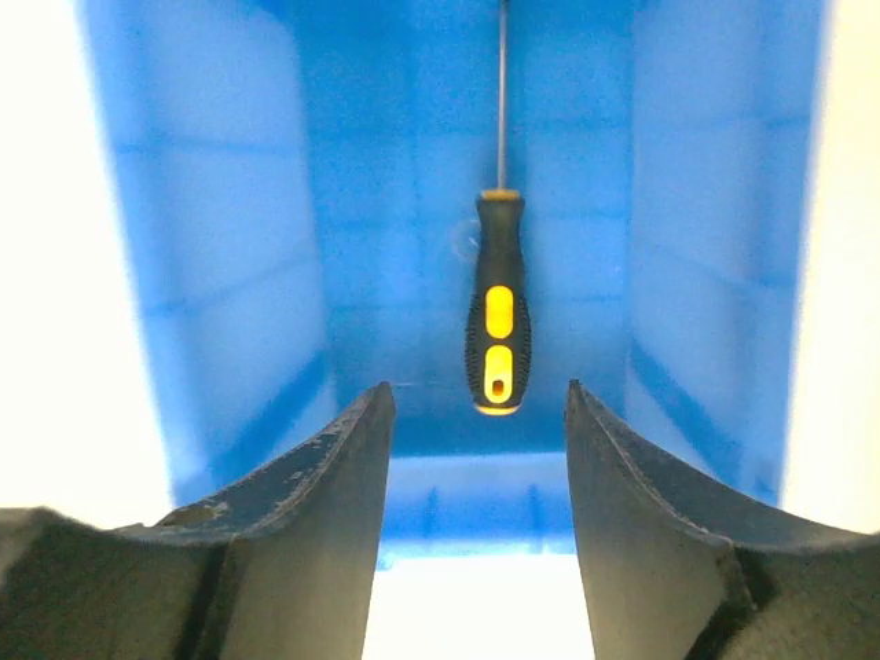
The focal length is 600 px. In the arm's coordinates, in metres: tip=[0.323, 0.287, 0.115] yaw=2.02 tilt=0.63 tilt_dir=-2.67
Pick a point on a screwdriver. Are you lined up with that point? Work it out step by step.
Screwdriver: at (498, 343)
Going straight down, the gripper lands at: (482, 332)
Offset right in the picture ≈ 0.006 m
Offset up in the picture ≈ -0.004 m
Picture right, in the arm's axes = (cos(yaw), sin(yaw)) = (cos(2.02), sin(2.02)) = (-0.434, 0.901)
Picture up, in the arm's axes = (-sin(yaw), cos(yaw)) = (-0.901, -0.434)
Move = offset right * picture right + offset up * picture up = 0.006 * (-0.434, 0.901) + (-0.004) * (-0.901, -0.434) = (0.001, 0.007) m
Target = tip + move = (0.323, 0.287) + (0.001, 0.007) = (0.324, 0.294) m
Length of the move = sqrt(0.001^2 + 0.007^2) = 0.007 m
Lined up (within 0.02 m)? 0.007 < 0.02, so yes
